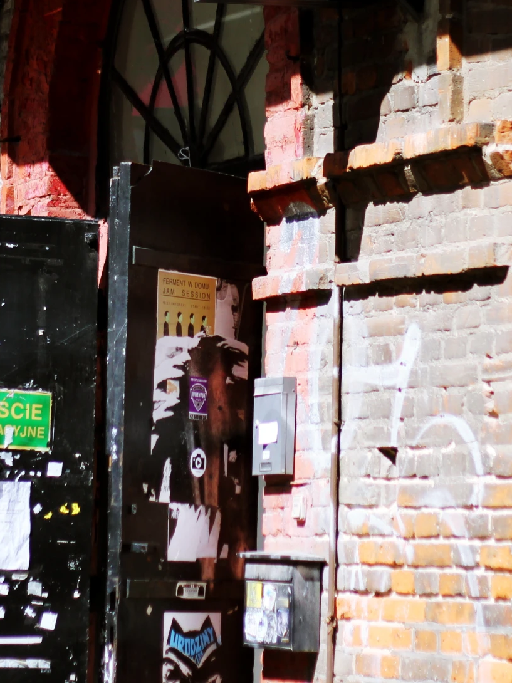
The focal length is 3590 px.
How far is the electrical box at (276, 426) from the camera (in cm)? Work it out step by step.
Endpoints: (274, 377), (273, 474)
Physical size: about 31.7 cm
Apparent size = sqrt((274 - 273)^2 + (474 - 377)^2) = 97 px
Depth = focal length * physical size / apparent size = 3590 * 31.7 / 97 = 1173.2 cm
